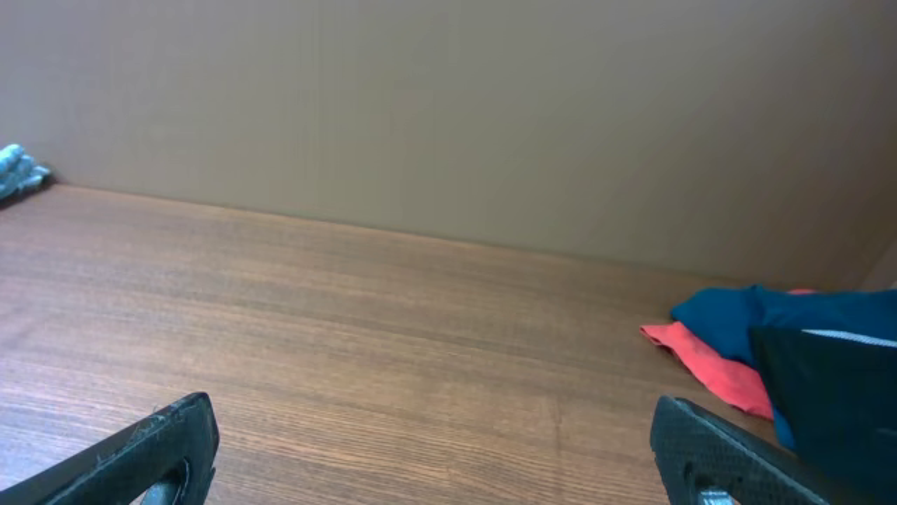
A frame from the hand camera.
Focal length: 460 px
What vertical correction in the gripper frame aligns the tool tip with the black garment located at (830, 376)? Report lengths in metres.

The gripper should go 0.169 m down.

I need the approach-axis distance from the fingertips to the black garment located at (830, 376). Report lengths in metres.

About 0.216 m.

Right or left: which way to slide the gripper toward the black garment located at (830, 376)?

The answer is right.

